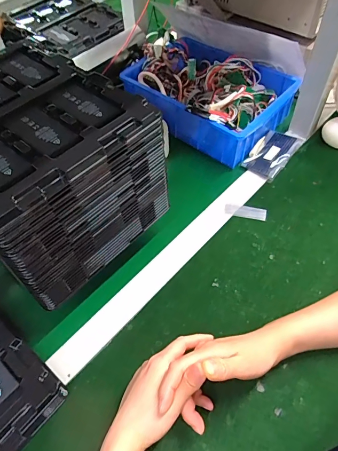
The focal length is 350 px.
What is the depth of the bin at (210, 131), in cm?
67.4
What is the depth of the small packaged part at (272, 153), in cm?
63.4
